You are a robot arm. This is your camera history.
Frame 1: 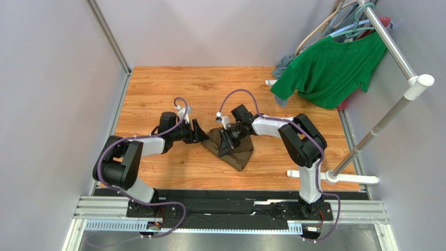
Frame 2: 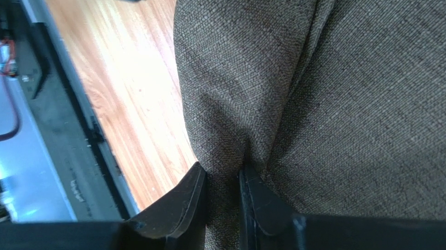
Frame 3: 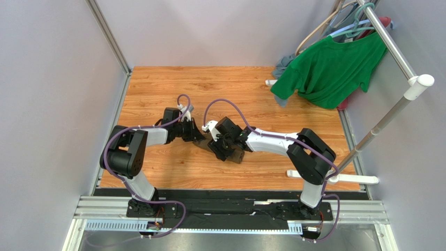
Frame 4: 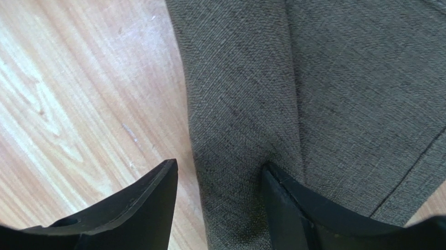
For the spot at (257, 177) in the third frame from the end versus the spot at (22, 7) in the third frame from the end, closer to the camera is the spot at (257, 177) in the third frame from the end.
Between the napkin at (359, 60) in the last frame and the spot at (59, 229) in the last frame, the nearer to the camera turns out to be the spot at (59, 229) in the last frame.
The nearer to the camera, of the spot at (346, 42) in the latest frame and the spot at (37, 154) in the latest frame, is the spot at (346, 42) in the latest frame.
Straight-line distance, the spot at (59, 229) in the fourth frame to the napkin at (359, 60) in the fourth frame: 14.0 cm.
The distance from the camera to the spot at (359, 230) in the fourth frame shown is 6.3 cm.
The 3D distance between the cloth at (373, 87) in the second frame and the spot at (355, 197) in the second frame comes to 4.7 cm.
